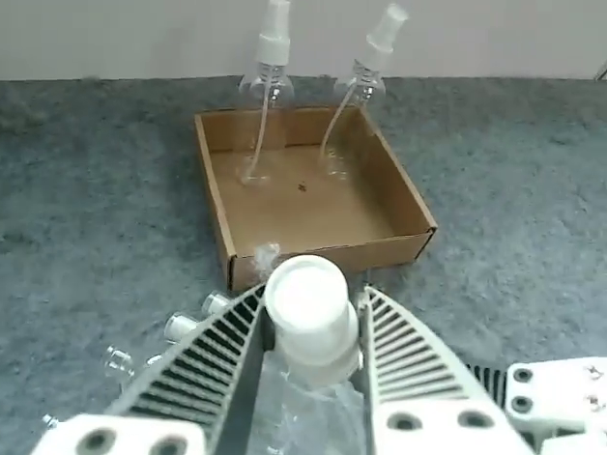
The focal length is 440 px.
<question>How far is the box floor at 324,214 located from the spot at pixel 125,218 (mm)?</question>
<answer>192 millimeters</answer>
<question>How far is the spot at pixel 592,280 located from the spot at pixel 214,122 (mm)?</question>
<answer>413 millimeters</answer>
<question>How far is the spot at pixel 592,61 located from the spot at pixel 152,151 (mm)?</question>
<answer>660 millimeters</answer>
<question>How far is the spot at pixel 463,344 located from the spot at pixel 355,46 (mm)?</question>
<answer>402 millimeters</answer>
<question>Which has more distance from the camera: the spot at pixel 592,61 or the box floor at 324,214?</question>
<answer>the spot at pixel 592,61</answer>
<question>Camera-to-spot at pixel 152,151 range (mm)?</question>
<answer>454 millimeters</answer>
